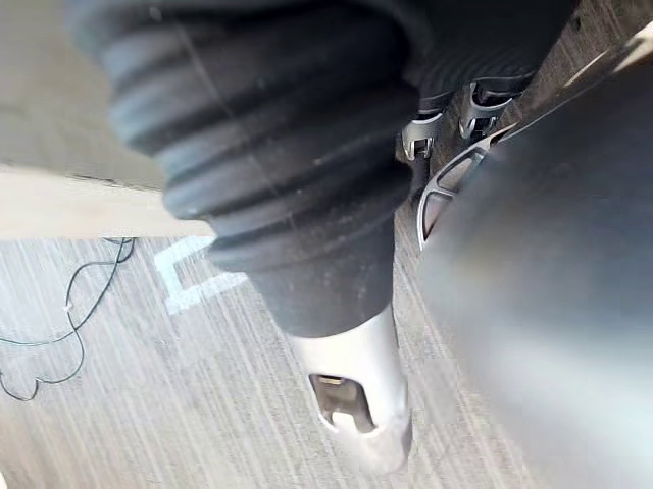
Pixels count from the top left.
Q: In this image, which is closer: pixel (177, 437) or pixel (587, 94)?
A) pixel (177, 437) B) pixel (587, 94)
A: B)
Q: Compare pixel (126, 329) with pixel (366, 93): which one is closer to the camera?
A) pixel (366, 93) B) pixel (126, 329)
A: A)
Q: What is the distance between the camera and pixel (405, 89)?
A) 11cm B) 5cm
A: B)
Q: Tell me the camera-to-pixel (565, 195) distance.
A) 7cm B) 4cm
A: A)
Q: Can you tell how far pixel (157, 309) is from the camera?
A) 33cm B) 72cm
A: B)
